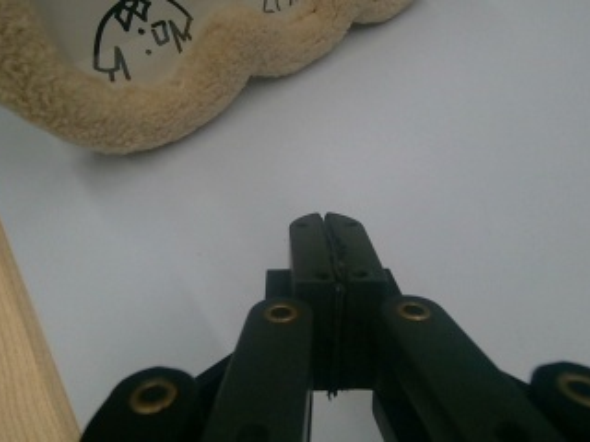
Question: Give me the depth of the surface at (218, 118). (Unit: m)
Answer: Looks like 0.206 metres.

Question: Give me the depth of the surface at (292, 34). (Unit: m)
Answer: Looks like 0.209 metres.

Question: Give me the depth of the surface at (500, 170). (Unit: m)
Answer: Looks like 0.222 metres.

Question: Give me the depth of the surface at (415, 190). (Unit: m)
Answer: Looks like 0.204 metres.

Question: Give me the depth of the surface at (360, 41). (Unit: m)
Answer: Looks like 0.259 metres.

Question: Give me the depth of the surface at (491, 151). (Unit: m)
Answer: Looks like 0.227 metres.

